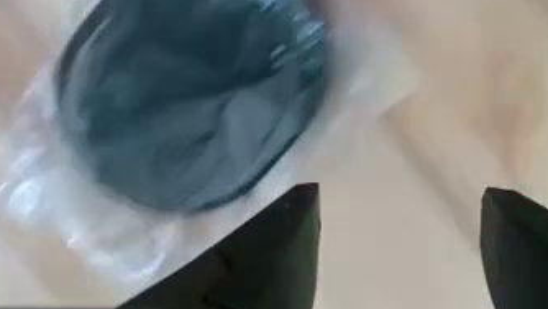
fingertip plane to the disc seen at <192, 74>	6.9cm
in-plane offset from the gripper's centerline to the disc seen at <192, 74>	Left 6.2cm; up 0.7cm
